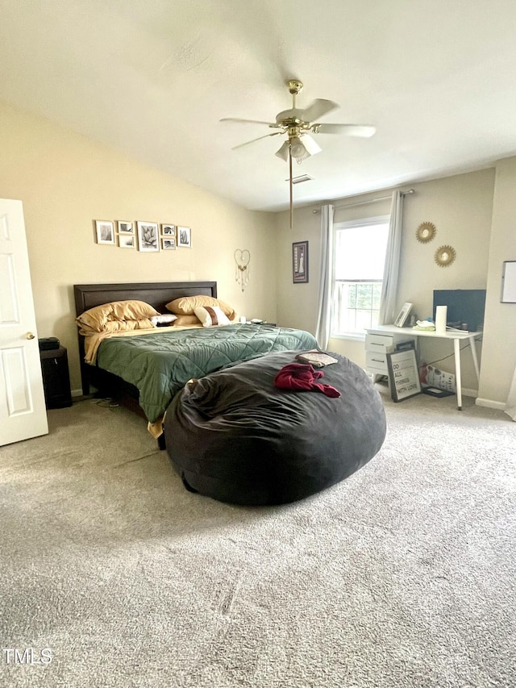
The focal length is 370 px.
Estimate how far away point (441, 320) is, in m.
3.982
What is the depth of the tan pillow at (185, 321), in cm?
484.0
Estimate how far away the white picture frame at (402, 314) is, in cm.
455.1
